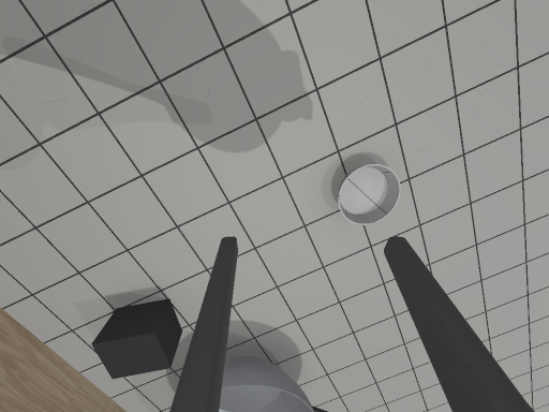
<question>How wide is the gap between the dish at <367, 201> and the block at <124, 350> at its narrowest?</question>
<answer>around 19.5 centimetres</answer>
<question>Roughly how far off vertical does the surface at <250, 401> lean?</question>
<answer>around 90 deg</answer>
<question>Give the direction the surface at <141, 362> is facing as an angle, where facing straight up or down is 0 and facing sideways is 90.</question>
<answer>around 0 deg</answer>
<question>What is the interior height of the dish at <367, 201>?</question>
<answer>around 1.2 centimetres</answer>
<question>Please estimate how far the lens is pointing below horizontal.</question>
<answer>around 69 deg</answer>
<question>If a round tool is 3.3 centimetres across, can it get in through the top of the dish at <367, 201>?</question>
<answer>yes</answer>
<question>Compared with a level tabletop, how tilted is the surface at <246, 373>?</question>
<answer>around 69 deg</answer>
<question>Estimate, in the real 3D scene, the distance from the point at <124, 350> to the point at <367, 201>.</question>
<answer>around 26.0 centimetres</answer>
